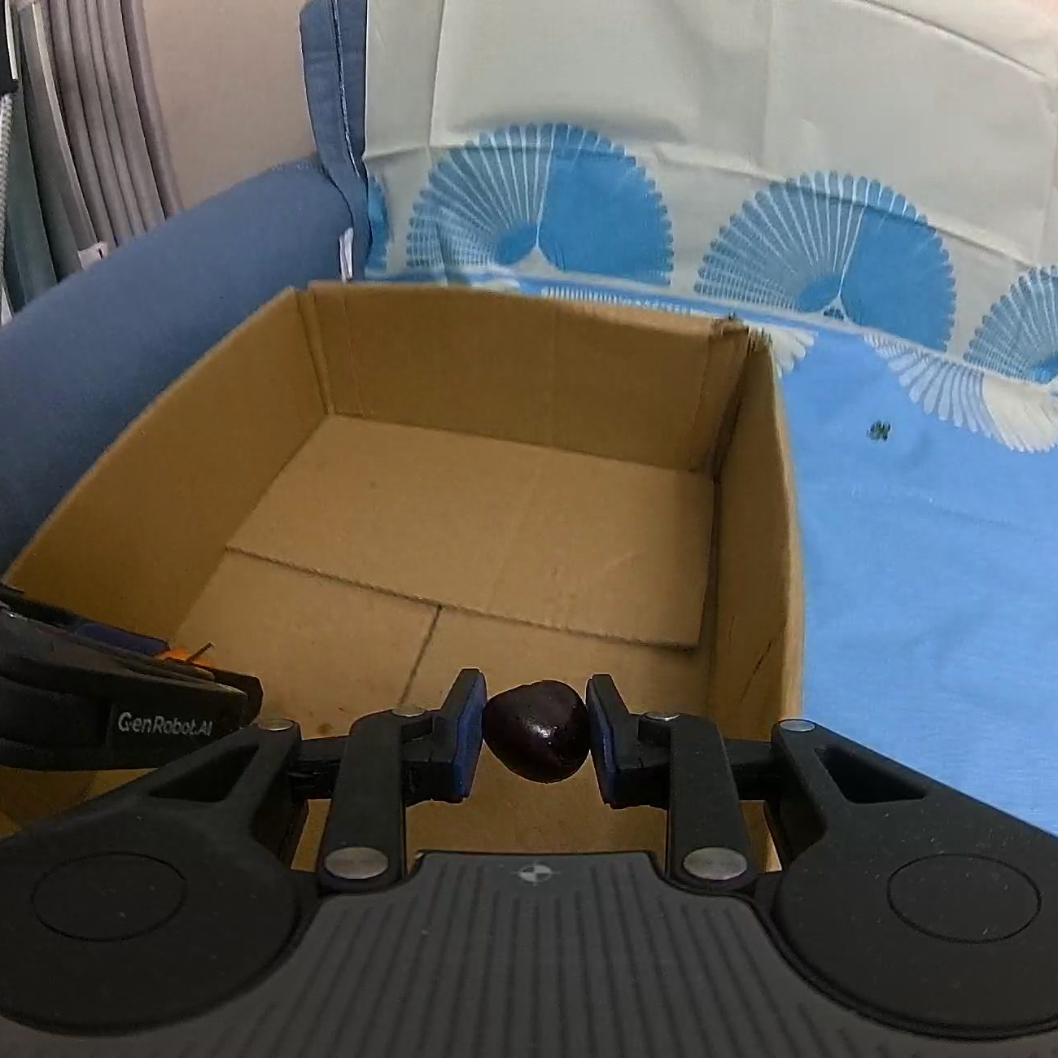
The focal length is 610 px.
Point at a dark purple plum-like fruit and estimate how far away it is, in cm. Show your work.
Position in the image: (536, 731)
Endpoints: (526, 684), (549, 784)
Span in the image = √((549 - 526)² + (784 - 684)²) = 103 px
Physical span ≈ 2.2 cm
Distance = focal length · physical span / span in the image = 610 · 2.2 / 103 = 13.0 cm
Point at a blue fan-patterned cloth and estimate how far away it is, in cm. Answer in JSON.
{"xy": [951, 611], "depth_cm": 31.5}
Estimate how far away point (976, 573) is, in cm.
33.4
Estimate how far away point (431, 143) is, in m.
0.497
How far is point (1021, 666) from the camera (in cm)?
28.3
